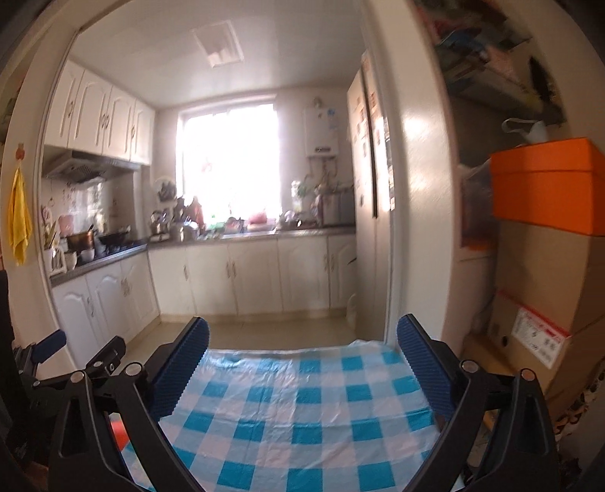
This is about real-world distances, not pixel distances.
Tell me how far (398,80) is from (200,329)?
0.615 m

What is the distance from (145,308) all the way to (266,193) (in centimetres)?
162.9

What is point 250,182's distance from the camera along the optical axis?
93.14 inches

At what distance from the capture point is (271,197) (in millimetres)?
2376

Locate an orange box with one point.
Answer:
[549,182]

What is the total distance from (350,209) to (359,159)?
71.4 centimetres

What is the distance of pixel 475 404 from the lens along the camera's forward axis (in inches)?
1.73

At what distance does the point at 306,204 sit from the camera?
231.8 centimetres

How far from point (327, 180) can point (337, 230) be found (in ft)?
2.161

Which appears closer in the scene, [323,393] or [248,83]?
[323,393]

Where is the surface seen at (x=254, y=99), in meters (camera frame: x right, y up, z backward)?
(-0.529, 1.593, -2.188)

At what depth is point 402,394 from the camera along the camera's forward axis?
0.403 meters

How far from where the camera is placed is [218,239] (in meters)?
1.858

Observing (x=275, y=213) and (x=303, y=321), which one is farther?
(x=275, y=213)

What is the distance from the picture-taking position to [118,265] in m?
1.411

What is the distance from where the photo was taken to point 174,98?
189.8cm

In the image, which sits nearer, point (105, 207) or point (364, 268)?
point (364, 268)

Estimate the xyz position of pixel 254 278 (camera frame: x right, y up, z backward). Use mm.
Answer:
(-397, -270, -1921)
